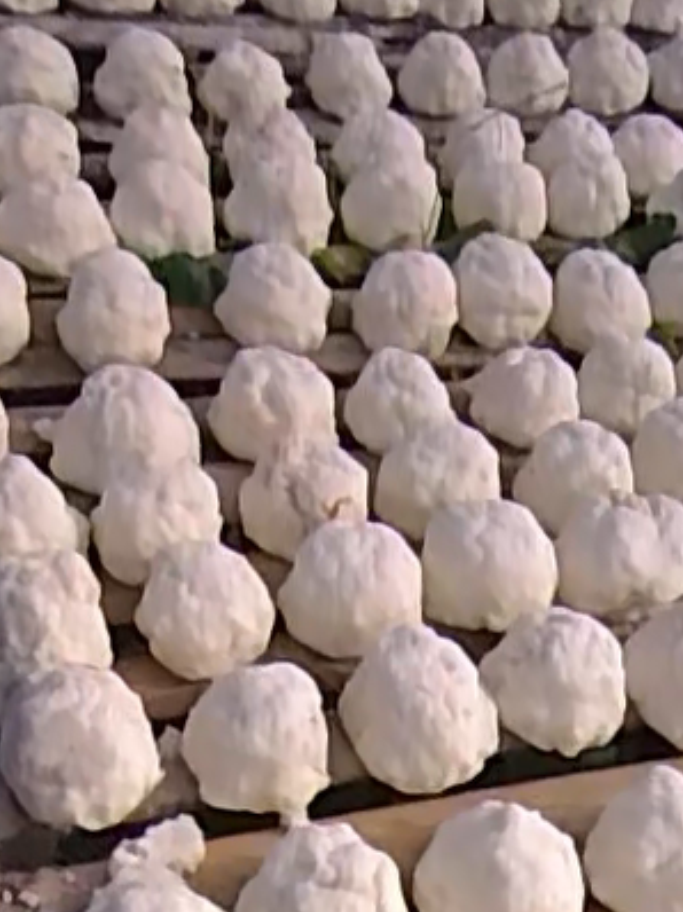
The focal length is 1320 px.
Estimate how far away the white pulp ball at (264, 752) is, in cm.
62.5
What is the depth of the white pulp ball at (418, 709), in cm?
64.6
